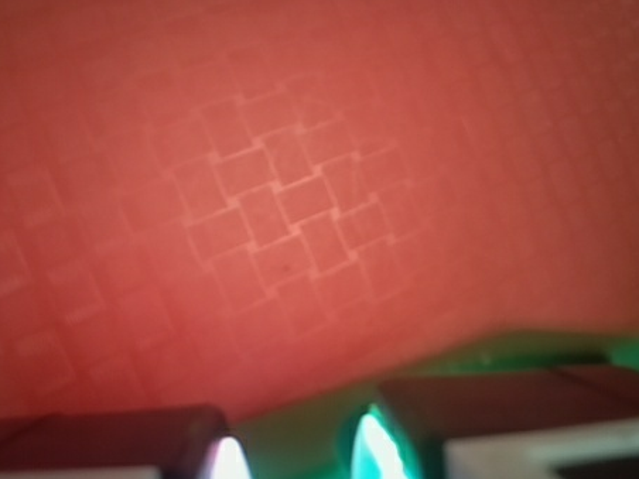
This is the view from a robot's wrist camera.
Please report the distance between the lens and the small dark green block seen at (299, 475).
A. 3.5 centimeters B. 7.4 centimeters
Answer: B
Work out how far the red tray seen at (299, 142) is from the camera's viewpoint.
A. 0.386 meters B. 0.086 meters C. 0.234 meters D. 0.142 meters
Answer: B
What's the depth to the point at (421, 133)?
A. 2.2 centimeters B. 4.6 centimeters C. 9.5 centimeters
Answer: C
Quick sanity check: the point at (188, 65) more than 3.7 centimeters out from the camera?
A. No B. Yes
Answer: B
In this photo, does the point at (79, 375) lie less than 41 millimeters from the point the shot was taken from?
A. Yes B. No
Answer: B
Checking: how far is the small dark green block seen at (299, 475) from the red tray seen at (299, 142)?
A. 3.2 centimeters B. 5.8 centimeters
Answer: B
